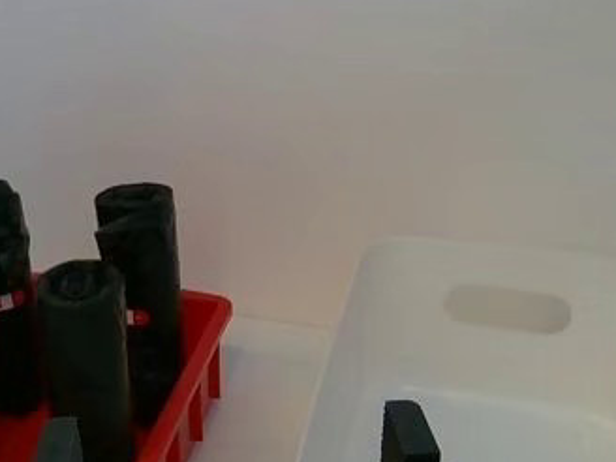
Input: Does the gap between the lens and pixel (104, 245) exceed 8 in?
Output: yes
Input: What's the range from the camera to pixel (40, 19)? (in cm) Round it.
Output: 55 cm.
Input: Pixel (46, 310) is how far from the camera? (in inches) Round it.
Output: The depth is 13 in.
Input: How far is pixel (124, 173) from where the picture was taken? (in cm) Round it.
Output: I'd say 59 cm.
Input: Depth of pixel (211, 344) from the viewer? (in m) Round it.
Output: About 0.46 m.
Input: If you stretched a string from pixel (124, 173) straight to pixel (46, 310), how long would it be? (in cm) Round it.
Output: Just about 29 cm.
